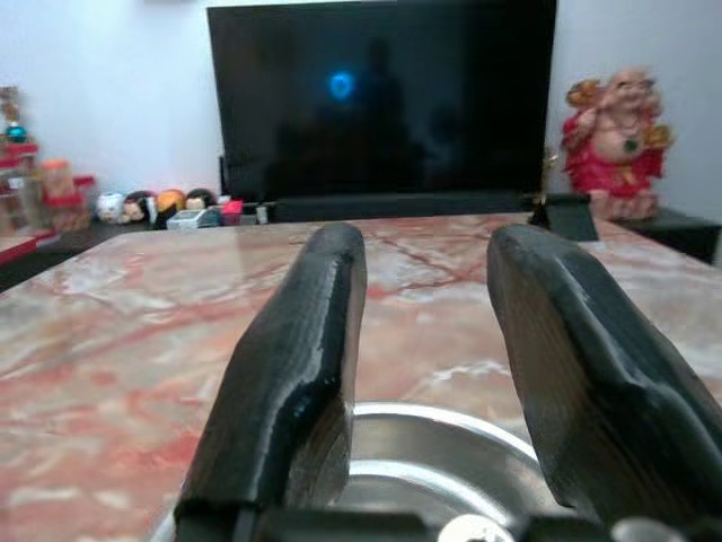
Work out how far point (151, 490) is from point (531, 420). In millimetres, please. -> Straight line: 241 mm.
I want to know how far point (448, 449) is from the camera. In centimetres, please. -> I'd say 20.7 cm.
